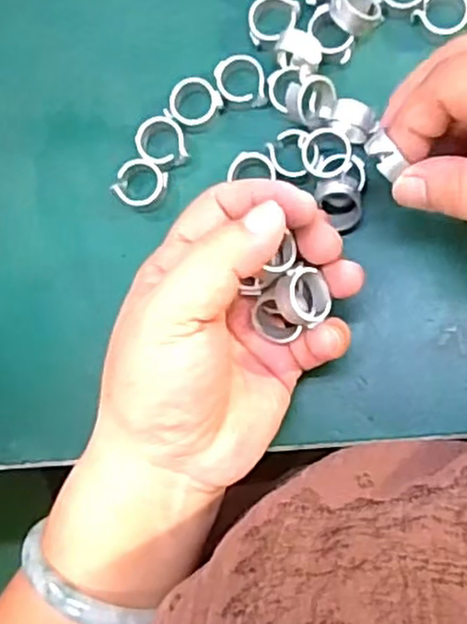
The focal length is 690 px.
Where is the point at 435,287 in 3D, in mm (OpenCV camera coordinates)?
(87, -10, 293)

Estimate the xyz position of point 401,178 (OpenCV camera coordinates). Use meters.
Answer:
(0.062, -0.048, 0.256)

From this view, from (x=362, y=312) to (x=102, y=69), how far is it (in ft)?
0.534

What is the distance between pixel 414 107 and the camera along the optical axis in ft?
0.795

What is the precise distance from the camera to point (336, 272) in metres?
0.256

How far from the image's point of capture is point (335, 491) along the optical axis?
23.3 cm

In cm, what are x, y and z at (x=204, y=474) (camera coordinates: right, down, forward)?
(-1.0, 5.8, 24.4)

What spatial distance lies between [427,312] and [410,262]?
0.075ft

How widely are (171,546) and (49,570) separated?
4.4 centimetres

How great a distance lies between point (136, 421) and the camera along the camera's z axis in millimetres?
233

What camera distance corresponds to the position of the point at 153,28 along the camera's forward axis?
0.336 m

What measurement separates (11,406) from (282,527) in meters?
0.160

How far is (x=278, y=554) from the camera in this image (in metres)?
0.194

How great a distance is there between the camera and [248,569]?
0.192 m

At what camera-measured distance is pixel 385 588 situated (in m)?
0.169

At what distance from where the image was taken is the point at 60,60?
343 millimetres
